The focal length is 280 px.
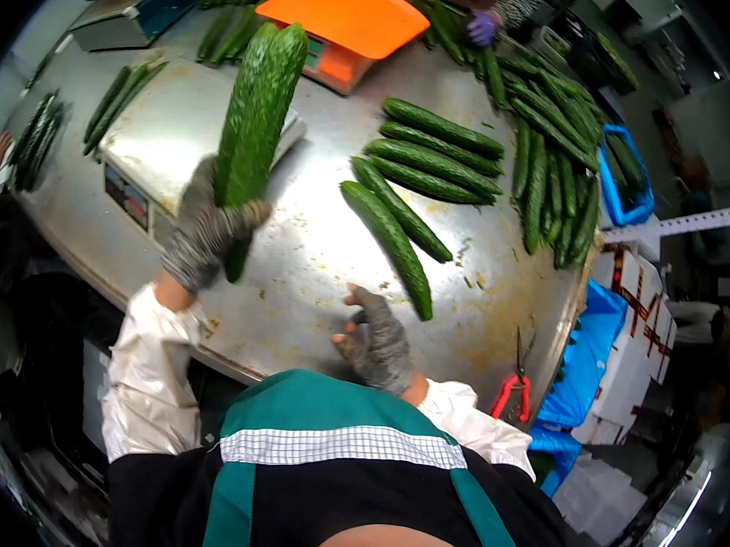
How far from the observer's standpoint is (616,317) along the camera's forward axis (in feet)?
2.206

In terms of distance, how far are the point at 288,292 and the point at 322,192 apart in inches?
7.09

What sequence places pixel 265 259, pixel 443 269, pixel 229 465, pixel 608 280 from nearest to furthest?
pixel 229 465 < pixel 265 259 < pixel 443 269 < pixel 608 280

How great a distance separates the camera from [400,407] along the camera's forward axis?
0.264 m

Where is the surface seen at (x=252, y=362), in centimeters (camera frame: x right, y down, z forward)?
(-19.2, 15.0, 43.3)

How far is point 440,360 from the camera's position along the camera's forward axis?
49.0 cm

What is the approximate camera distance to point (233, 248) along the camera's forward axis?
8.42 inches

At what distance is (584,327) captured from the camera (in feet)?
2.623

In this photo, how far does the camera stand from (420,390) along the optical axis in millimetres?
336

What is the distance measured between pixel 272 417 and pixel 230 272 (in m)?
0.140

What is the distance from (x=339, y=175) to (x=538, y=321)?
51.4 centimetres

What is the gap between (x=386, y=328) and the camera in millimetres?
306

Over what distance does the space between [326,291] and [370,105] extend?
0.365 metres

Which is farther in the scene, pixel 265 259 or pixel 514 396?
pixel 514 396

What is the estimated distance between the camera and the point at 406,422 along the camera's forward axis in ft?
0.780

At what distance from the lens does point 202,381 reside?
102.3 cm

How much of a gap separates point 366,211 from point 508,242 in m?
0.305

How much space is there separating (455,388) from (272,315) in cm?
30.9

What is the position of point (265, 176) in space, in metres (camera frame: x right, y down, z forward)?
(-0.082, -0.080, 0.211)

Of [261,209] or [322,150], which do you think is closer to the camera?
[261,209]

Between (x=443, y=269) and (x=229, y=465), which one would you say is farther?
(x=443, y=269)

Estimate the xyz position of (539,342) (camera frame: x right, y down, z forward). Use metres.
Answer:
(0.394, 0.155, 0.533)

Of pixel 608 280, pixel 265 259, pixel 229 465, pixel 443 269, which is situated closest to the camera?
pixel 229 465
